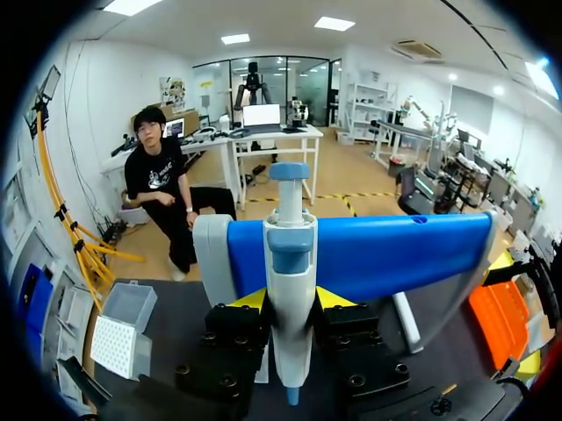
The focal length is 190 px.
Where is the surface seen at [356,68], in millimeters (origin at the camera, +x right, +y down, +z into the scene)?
(1517, -3441, 3000)

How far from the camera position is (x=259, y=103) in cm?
242.9

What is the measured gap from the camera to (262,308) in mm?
86

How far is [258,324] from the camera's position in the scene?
2.90 inches

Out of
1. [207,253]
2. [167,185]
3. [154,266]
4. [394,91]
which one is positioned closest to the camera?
[207,253]

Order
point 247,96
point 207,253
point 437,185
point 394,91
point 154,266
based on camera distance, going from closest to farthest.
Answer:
point 207,253 < point 154,266 < point 437,185 < point 247,96 < point 394,91

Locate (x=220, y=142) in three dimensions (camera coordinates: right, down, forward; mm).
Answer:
(-549, -613, 1318)

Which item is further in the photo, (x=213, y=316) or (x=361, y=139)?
(x=361, y=139)

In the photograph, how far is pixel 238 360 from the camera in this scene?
2.19 inches

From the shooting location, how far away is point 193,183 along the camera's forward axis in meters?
2.341

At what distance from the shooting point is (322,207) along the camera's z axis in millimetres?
1915

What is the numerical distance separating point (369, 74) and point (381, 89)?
0.473 metres

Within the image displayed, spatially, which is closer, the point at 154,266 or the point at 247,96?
the point at 154,266

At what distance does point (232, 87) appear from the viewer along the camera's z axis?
13.671ft

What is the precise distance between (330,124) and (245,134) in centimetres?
462.4

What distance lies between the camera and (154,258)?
1.321 m

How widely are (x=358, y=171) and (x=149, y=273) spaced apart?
2.921 meters

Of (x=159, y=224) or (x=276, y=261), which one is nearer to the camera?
(x=276, y=261)

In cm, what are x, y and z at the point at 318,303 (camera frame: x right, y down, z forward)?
(1.5, 4.5, 9.2)

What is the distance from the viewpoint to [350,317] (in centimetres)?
6.9

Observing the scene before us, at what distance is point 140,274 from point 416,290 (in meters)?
1.815

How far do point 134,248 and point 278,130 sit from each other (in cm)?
182.8

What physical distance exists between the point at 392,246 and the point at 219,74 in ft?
19.511
